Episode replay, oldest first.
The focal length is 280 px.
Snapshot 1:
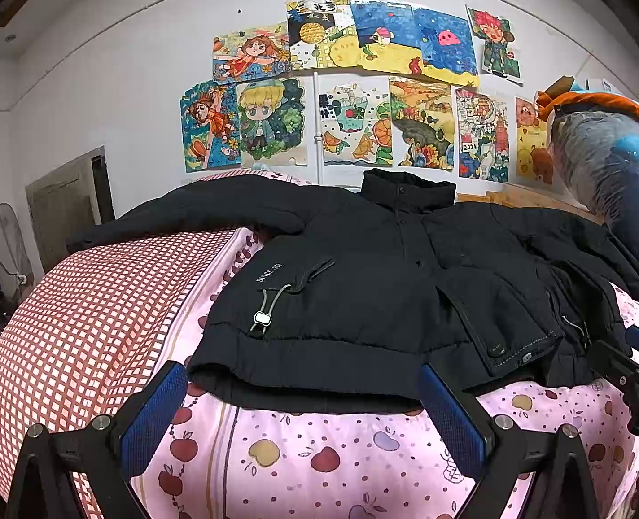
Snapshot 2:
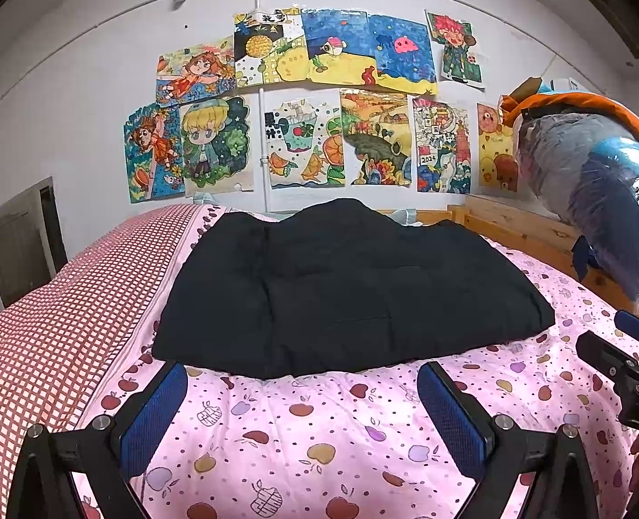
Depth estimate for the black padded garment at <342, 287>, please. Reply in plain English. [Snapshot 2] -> Its depth is about 10.9 in.
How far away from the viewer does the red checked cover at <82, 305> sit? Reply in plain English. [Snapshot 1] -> Roughly 8.2 in.
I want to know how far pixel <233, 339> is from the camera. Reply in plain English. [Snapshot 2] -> That's 9.5 in.
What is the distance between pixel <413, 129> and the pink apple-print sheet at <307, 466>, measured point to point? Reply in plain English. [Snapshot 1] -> 42.3 in or so.
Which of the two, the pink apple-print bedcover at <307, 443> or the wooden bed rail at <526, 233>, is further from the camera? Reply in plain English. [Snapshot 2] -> Looks like the wooden bed rail.
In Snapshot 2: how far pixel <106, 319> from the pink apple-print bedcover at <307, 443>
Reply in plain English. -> About 9.9 in, straight-line.
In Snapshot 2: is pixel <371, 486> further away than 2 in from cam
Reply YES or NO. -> YES.
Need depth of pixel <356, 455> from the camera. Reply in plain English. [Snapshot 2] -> 5.9 in from the camera.
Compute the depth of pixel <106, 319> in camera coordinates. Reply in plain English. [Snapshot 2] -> It's roughly 9.3 in from the lens.
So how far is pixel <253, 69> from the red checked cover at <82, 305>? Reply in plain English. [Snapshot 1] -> ~39.9 in
